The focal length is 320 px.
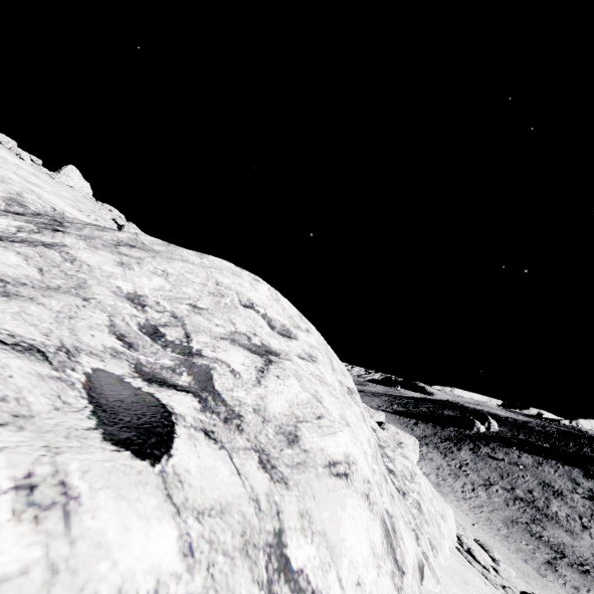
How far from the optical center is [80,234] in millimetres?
4908

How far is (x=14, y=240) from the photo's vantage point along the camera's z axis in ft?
12.4

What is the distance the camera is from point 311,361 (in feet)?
18.4

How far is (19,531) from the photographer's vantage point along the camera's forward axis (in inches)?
50.8

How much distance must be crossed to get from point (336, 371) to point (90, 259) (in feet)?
16.5

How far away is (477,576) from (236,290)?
35.5 feet

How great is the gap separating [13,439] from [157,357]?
1877mm

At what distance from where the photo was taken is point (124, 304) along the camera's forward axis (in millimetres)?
3879

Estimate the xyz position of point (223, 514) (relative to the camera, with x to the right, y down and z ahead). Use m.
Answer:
(-0.51, 1.53, 2.23)

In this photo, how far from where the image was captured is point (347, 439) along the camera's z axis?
406cm

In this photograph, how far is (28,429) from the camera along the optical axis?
66.9 inches

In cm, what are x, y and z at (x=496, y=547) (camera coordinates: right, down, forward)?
(1384, 1743, 2174)

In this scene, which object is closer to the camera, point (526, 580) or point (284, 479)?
point (284, 479)

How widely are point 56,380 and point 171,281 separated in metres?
2.89

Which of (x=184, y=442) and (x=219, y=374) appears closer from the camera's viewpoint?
(x=184, y=442)

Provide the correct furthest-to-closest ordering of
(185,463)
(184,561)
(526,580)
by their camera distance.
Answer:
(526,580) > (185,463) > (184,561)

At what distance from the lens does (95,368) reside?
2.63 metres

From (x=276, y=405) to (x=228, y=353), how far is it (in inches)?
35.4

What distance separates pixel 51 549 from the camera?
1.32 metres

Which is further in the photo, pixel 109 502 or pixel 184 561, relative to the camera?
pixel 184 561

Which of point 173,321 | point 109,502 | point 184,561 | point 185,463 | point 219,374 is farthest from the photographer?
point 173,321

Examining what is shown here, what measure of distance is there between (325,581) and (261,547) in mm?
717

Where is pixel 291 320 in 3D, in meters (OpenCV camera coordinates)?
(-0.10, 0.51, 6.81)
